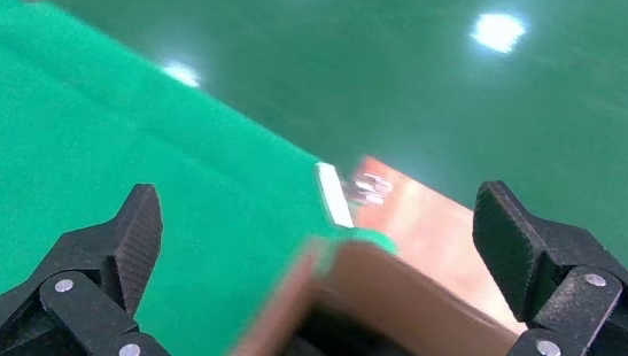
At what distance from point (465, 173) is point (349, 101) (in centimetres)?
15.5

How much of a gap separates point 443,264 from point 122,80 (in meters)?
0.42

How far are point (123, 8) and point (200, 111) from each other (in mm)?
192

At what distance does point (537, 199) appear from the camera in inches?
22.01

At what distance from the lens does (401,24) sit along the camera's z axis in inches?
25.14

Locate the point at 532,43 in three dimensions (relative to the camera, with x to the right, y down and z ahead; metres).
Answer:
(0.274, -0.171, 0.642)

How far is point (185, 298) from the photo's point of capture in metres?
0.49

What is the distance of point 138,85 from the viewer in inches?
22.92

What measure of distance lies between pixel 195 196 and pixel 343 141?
0.18 m

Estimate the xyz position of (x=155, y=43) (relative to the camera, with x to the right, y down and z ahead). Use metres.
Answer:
(-0.198, -0.168, 0.611)

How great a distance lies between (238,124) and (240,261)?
0.518ft

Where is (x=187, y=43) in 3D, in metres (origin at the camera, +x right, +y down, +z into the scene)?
(-0.158, -0.168, 0.613)

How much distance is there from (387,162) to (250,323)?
227 mm

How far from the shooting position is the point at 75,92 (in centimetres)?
57.3

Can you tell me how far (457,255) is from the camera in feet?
1.72

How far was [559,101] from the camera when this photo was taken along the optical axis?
2.006 feet

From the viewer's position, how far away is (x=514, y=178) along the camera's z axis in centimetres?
56.7

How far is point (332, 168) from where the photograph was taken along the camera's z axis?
0.56 m
